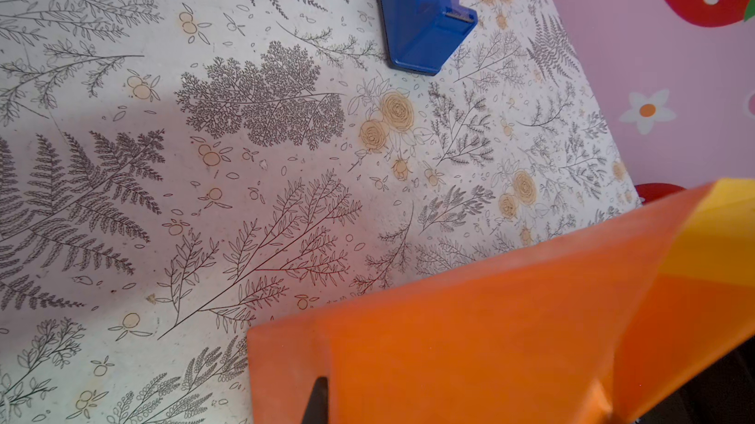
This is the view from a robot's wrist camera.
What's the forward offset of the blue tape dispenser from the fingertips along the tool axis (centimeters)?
roughly 24.3 cm
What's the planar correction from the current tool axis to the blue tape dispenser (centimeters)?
right by 8.4 cm, then up by 10.6 cm
